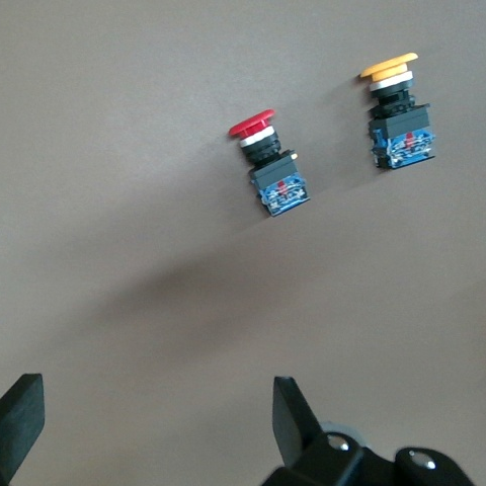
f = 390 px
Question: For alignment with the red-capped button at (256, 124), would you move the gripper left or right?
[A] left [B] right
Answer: B

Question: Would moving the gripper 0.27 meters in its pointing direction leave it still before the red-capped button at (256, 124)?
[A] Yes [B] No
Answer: B

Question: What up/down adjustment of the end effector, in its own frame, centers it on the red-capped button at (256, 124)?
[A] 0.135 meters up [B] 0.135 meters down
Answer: A

